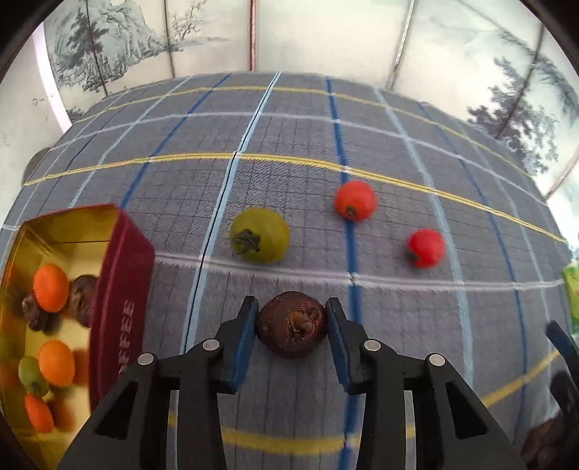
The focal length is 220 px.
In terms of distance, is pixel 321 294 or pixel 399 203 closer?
pixel 321 294

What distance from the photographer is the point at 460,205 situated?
0.199 meters

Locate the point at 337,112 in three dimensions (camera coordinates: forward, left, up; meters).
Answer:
(0.273, -0.068, 0.191)

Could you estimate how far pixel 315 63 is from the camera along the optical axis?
57.0 cm

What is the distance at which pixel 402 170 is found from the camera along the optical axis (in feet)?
0.710

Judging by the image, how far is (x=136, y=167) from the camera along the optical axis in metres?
0.194

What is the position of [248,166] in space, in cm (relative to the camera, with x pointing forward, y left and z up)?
(19.7, 4.0, 7.4)

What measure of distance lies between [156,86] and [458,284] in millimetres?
637

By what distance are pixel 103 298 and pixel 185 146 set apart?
19.2cm

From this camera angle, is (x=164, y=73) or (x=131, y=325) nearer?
(x=131, y=325)

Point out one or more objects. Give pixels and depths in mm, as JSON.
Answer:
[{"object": "dark red tin", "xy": [119, 289], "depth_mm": 97}, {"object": "wrinkled brown fruit", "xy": [292, 323], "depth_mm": 97}, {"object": "plaid cloth", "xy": [297, 137], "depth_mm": 228}, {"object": "green tomato", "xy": [260, 235], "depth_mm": 125}]

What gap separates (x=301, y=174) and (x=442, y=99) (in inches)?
31.70

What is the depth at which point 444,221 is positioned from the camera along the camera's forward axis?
0.601ft

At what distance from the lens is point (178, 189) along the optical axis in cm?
17.8

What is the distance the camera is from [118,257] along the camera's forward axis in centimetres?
9.8

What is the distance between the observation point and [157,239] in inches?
5.97

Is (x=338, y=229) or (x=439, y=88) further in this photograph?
(x=439, y=88)

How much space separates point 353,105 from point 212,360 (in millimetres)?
373
